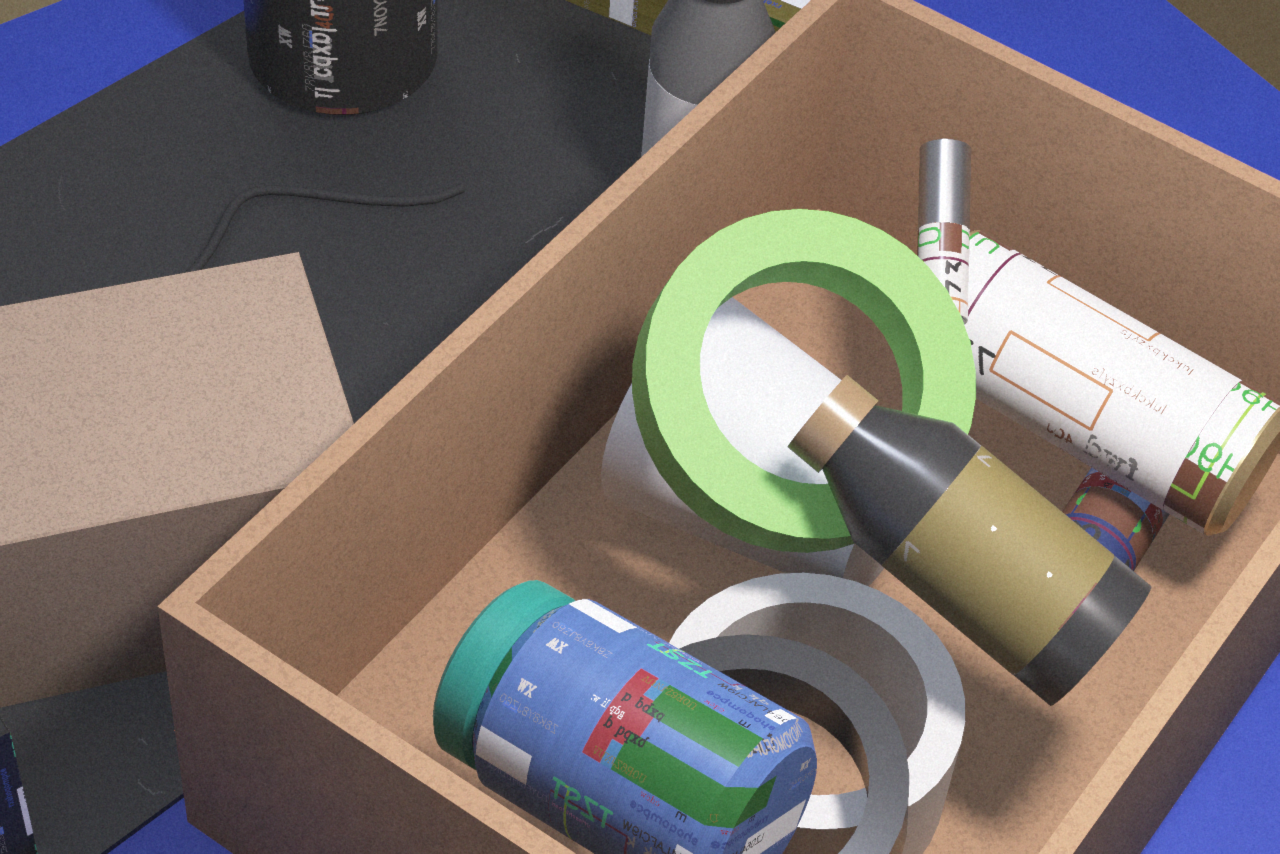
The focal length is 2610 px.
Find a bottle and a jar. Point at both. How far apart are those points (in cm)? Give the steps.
Bottle: pixel (971, 539), depth: about 80.2 cm
Jar: pixel (619, 732), depth: about 74.0 cm
Offset across the image: about 12.0 cm
Depth offset = 80.2 - 74.0 = 6.2 cm
Straight-line distance = sqrt(offset across the image^2 + depth offset^2) = sqrt(12.0^2 + 6.2^2) = 13.5 cm
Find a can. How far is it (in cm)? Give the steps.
Pixel: (1115, 391)
Edges: (968, 310), (1261, 479)
Apparent span = sqrt((1261 - 968)^2 + (479 - 310)^2) = 338 px
Physical span: about 11.7 cm
Distance from the camera = focal length * physical span / apparent span = 2610 * 11.7 / 338 = 90.3 cm
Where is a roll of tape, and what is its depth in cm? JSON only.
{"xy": [795, 257], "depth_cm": 86.7}
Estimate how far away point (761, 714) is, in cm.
74.4
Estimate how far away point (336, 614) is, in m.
0.864
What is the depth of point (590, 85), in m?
1.111
